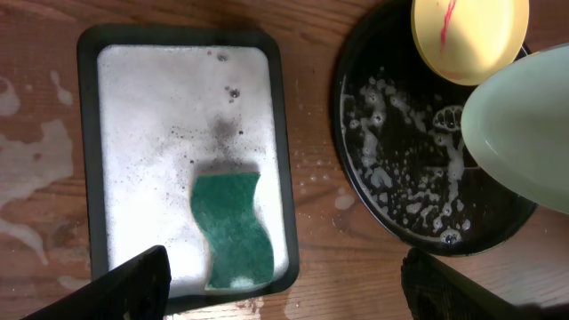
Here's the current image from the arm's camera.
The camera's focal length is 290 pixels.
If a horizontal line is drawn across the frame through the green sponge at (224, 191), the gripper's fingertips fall below it.
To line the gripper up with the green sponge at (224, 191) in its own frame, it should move 0.062 m left and 0.081 m down.
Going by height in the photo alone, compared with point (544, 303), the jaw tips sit higher.
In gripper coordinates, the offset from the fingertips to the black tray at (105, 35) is 0.174 m left, 0.060 m up and 0.227 m forward.
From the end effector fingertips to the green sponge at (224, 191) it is 0.199 m.
